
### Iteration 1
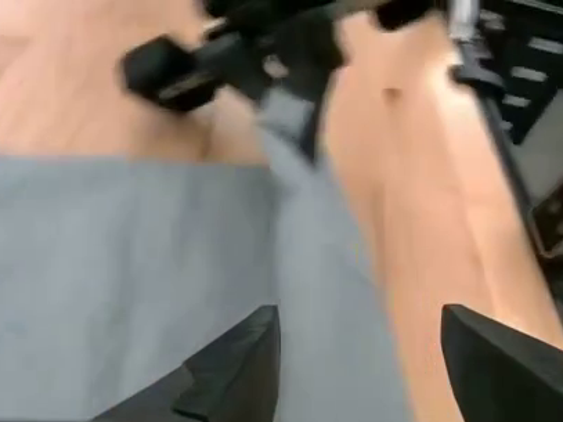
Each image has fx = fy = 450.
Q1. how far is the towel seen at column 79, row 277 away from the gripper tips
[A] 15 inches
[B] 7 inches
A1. [B]


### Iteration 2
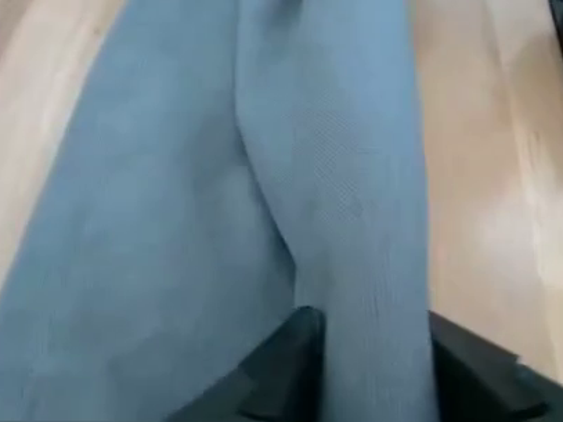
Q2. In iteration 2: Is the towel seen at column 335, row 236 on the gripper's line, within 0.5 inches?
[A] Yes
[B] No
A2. [B]

